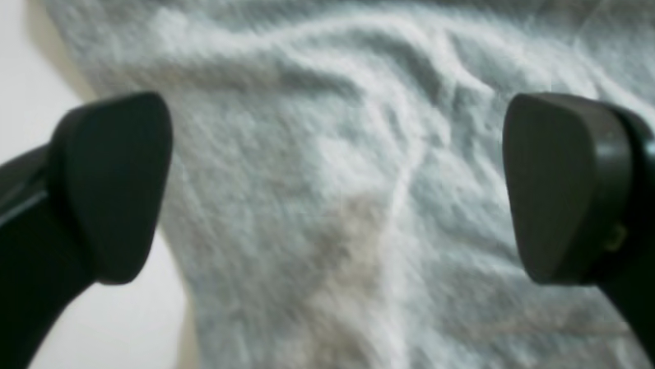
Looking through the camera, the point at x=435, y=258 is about 15.2 centimeters away.
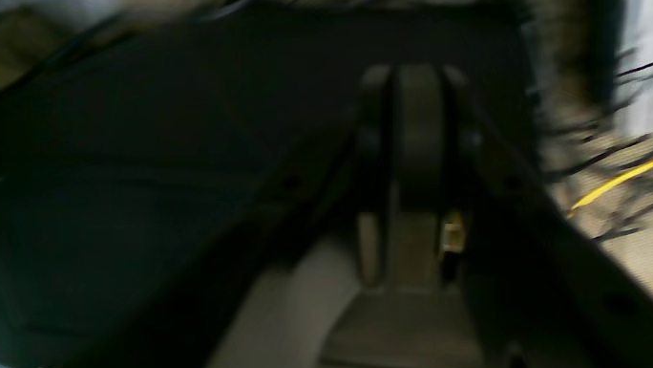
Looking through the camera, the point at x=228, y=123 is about 38.2 centimeters away.
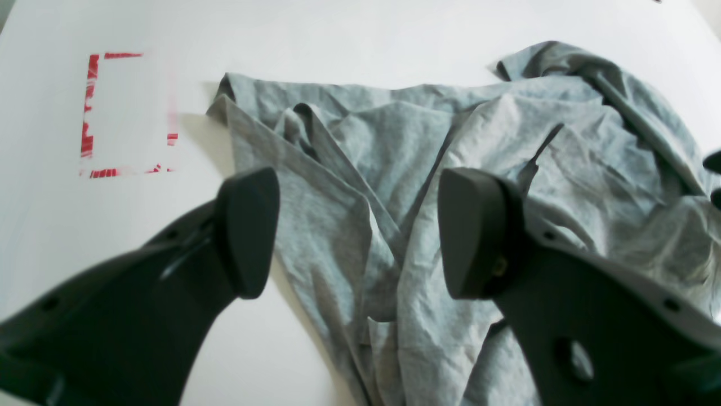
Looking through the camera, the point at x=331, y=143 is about 30.7 centimeters away.
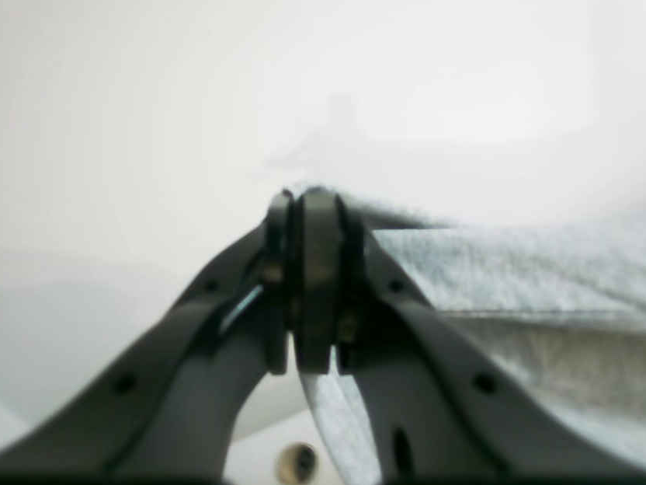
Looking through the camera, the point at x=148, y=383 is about 6.2 centimeters away.
